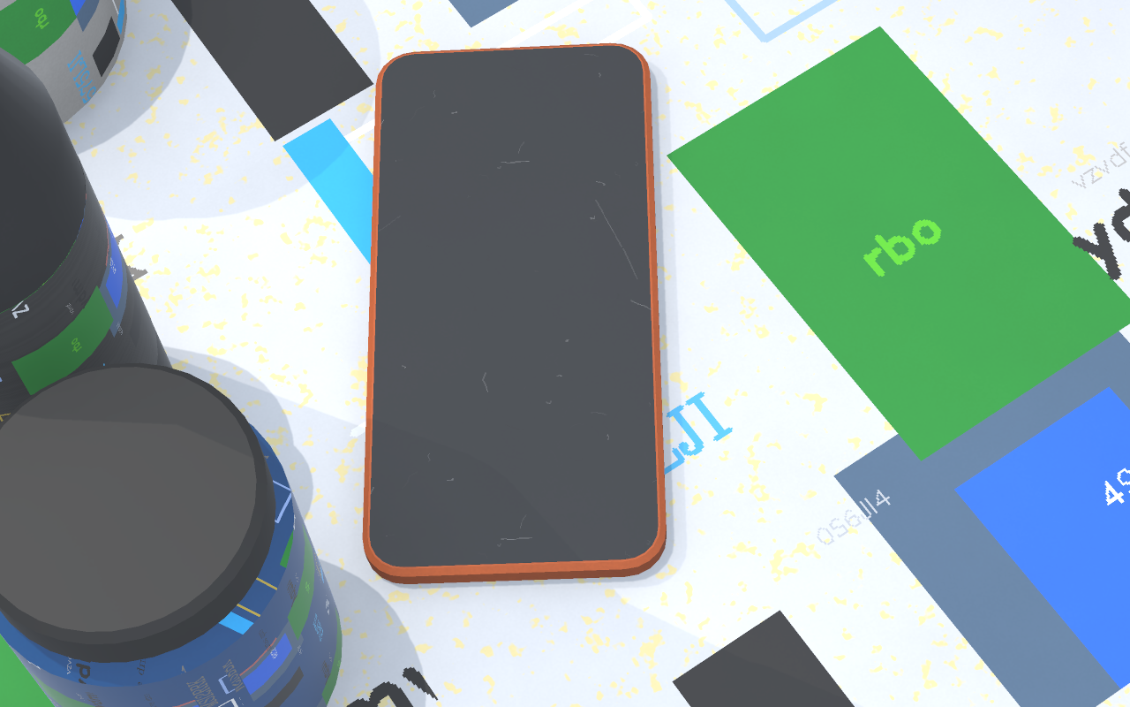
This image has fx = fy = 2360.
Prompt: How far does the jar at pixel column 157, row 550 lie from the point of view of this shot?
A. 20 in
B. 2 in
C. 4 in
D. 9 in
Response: A.

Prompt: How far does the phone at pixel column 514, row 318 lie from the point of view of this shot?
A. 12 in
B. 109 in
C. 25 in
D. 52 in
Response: C.

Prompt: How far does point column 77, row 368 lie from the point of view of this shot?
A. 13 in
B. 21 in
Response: B.

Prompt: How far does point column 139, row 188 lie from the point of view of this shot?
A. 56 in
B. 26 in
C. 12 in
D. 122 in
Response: B.

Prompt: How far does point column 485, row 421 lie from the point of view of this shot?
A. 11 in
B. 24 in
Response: B.

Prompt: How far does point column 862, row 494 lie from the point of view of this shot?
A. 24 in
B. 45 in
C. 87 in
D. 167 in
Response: A.

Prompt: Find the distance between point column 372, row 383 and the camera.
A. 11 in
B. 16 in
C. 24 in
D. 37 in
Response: C.

